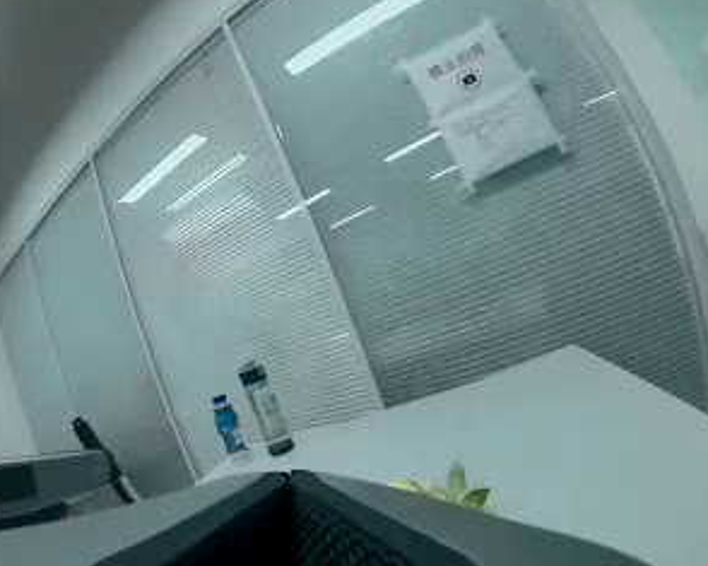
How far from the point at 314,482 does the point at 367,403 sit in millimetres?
1254

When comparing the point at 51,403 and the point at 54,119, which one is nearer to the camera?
the point at 54,119

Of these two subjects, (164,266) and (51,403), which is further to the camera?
(51,403)

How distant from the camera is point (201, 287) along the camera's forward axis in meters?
1.522

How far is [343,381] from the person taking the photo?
131.4 centimetres

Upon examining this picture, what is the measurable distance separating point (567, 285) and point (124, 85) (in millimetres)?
2266

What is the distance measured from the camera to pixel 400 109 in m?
1.176

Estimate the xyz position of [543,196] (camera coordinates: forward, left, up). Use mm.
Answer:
(1065, -580, 262)

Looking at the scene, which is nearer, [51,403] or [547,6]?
[547,6]

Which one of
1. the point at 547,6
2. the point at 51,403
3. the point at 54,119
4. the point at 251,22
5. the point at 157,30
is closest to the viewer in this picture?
the point at 547,6

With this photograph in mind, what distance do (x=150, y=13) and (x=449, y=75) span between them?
5.437 feet

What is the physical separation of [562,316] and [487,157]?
53.6 centimetres

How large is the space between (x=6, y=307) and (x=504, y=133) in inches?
153.49

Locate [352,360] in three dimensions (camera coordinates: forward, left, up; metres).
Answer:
(1.296, 0.001, -0.278)

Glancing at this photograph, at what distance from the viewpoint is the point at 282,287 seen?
137.5 centimetres

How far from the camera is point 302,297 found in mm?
1351

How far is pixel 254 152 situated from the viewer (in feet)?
4.513

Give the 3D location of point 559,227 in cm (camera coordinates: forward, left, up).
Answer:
(105.7, -62.8, 16.8)

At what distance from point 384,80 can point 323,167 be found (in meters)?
0.371

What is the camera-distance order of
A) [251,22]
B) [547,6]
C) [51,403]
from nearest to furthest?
[547,6] → [251,22] → [51,403]

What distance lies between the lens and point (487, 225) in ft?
3.696

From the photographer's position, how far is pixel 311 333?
4.416ft

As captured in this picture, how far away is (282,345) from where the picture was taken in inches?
54.89
